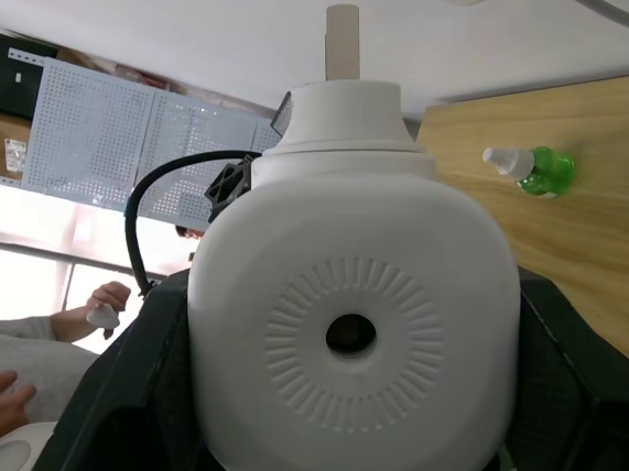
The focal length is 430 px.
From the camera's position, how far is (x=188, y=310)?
7.3 centimetres

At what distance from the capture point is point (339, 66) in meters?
0.09

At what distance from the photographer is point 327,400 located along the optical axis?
0.07 metres

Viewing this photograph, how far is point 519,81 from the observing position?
0.50m

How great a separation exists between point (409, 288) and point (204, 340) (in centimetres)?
3.5

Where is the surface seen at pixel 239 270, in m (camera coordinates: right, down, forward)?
(-0.012, 0.006, 0.069)

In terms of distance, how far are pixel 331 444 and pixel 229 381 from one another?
20 millimetres

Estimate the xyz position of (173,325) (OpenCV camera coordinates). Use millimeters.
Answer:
(-23, 15, 69)

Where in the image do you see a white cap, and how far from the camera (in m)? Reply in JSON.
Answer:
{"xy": [513, 162], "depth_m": 0.382}

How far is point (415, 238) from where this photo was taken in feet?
0.23

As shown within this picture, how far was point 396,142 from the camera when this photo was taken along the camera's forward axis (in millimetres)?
76

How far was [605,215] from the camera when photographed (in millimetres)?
376

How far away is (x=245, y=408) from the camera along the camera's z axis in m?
0.07
